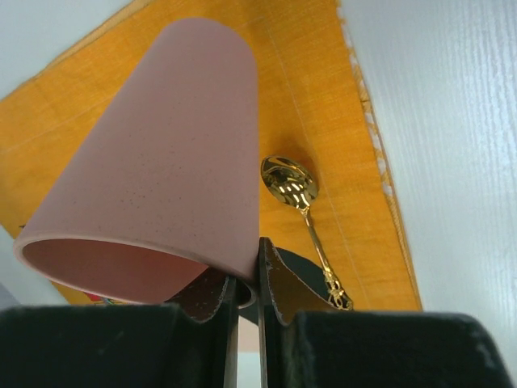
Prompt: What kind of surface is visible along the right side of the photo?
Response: A white or pale grey tabletop

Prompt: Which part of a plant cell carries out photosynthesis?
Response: The chloroplast

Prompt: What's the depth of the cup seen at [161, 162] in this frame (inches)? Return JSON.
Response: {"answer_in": 4.1}

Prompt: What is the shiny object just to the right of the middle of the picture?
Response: It is a gold-coloured spoon with an ornate handle.

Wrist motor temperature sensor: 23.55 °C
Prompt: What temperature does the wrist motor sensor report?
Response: 23.55 °C

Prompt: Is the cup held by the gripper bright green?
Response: No, it's pale pink.

